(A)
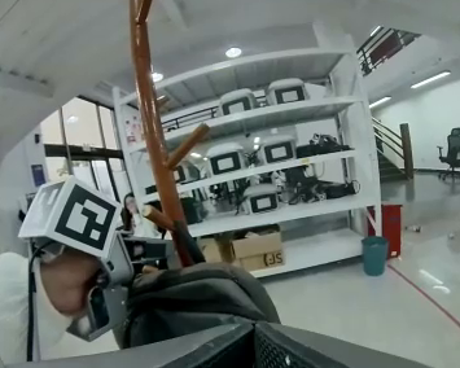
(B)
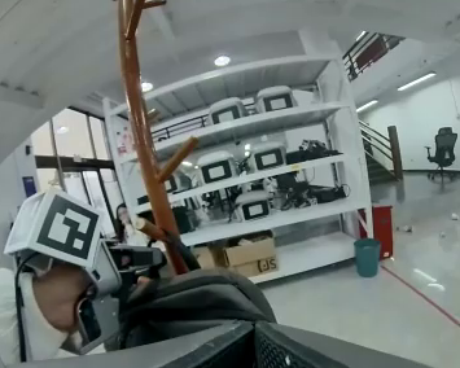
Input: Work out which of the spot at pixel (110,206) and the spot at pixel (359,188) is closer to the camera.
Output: spot at pixel (359,188)
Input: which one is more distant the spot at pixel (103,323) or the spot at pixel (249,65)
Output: spot at pixel (249,65)
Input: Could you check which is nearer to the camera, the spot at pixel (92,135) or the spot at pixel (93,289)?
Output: spot at pixel (93,289)
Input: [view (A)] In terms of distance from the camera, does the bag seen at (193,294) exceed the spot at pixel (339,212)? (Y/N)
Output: N
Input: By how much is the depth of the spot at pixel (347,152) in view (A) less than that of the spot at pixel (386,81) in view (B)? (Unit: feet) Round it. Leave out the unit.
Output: 8
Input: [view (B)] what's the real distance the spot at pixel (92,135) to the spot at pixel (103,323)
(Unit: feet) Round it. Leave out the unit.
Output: 25
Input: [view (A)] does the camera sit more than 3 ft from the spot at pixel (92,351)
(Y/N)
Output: Y
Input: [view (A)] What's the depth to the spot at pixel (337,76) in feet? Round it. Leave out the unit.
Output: 6
